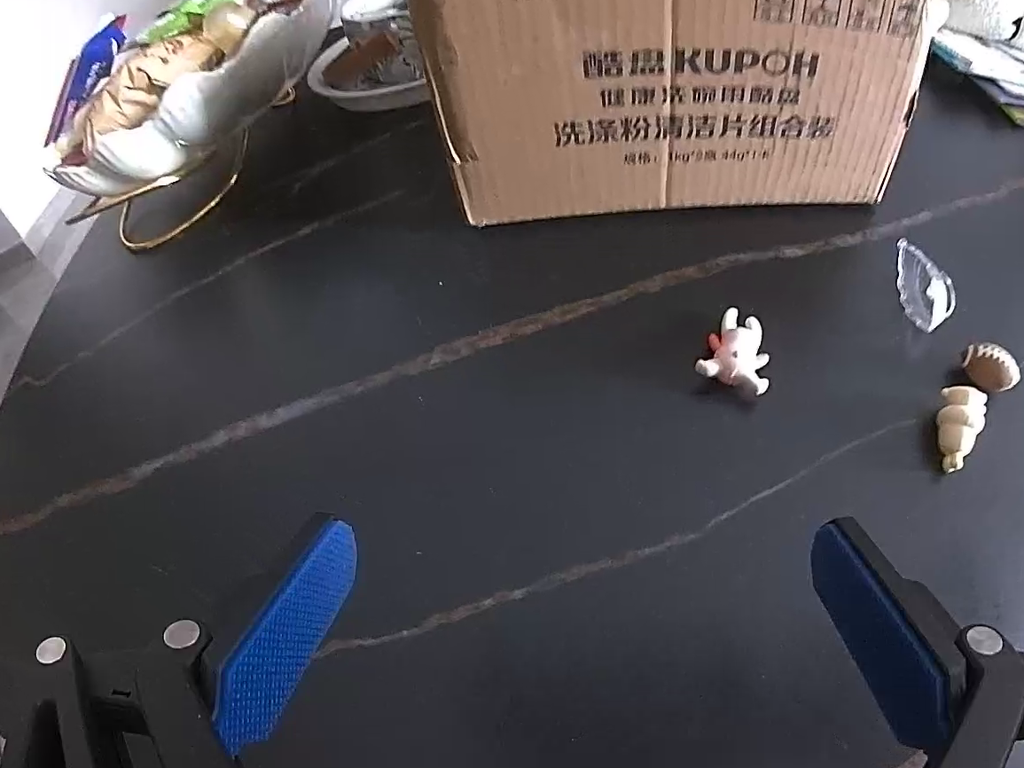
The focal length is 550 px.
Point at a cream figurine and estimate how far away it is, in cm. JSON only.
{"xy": [735, 364], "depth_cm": 21.2}
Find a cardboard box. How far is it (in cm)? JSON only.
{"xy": [621, 47], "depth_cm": 19.8}
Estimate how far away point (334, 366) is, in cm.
24.6
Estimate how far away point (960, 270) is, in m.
0.25
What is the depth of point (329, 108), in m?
0.40
